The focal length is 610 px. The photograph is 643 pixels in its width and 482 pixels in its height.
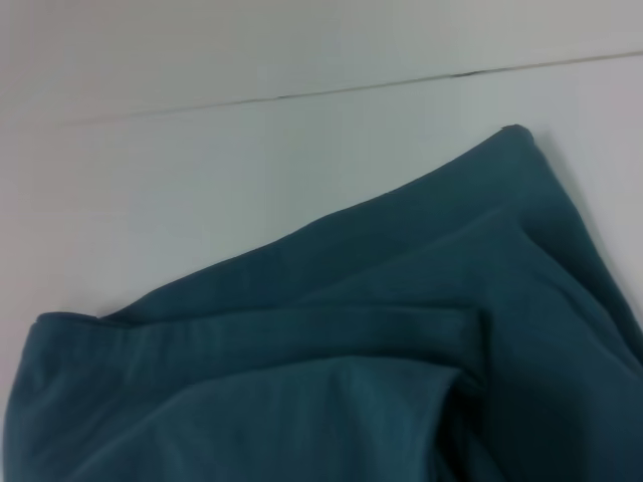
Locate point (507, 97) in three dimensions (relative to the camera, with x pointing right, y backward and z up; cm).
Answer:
(8.9, -30.2, 7.2)

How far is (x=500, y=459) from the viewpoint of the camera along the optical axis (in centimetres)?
22.7

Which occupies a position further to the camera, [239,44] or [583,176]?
[239,44]

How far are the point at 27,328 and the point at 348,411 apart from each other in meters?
0.221

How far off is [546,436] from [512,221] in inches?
3.63

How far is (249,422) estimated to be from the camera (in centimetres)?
27.4

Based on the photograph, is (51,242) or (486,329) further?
(51,242)

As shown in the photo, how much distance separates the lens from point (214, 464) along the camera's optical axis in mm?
271

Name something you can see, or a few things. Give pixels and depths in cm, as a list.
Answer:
- shirt [352,351]: 27.3 cm

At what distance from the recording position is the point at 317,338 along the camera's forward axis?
28.4cm

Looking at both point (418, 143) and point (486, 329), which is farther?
point (418, 143)

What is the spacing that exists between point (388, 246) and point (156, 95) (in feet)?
0.747

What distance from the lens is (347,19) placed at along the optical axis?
0.380m

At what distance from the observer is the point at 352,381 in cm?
26.0

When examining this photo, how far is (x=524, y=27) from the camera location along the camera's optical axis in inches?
12.52

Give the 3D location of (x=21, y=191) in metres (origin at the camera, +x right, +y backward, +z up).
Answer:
(-0.221, -0.444, 0.038)

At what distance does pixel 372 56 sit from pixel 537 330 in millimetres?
191

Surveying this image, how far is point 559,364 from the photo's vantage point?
0.766 feet
